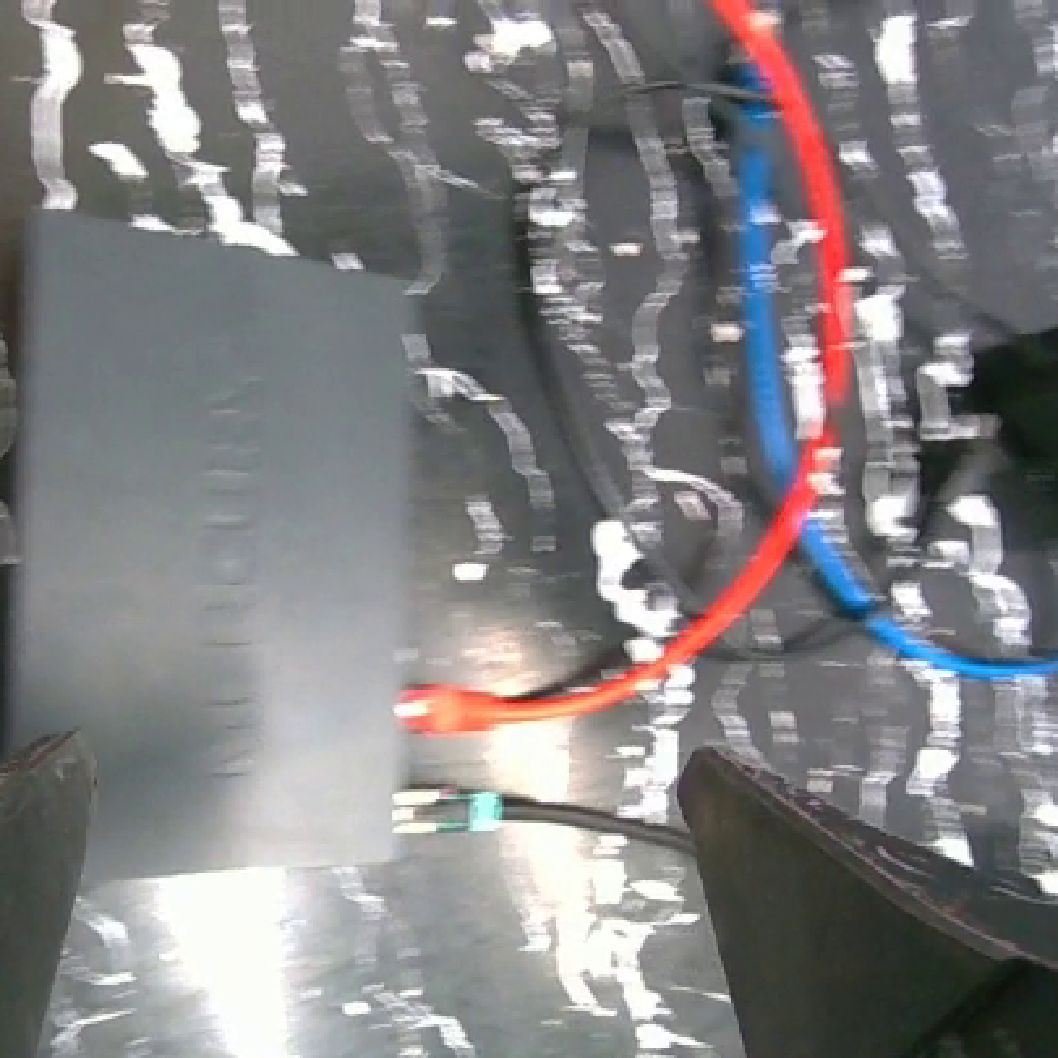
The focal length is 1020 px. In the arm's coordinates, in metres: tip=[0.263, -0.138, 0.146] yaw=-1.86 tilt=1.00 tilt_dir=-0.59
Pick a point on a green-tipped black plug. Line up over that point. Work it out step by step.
Green-tipped black plug: pixel (471, 818)
Where the gripper would land: (206, 738)
Error right in the picture ≈ 0.081 m
Error up in the picture ≈ -0.024 m
Picture right, in the arm's axes = (cos(yaw), sin(yaw)) = (cos(-1.86), sin(-1.86)) = (-0.285, -0.958)
Picture up, in the arm's axes = (-sin(yaw), cos(yaw)) = (0.958, -0.285)
Move = error right × picture right + error up × picture up = 0.081 × (-0.285, -0.958) + (-0.024) × (0.958, -0.285) = (-0.046, -0.071) m
Goal = tip + move = (0.263, -0.138) + (-0.046, -0.071) = (0.217, -0.209) m
Distance to move = √((-0.046)² + (-0.071)²) = 0.085 m
Lined up already (within 0.02 m)? 0.085 ≥ 0.02, so no
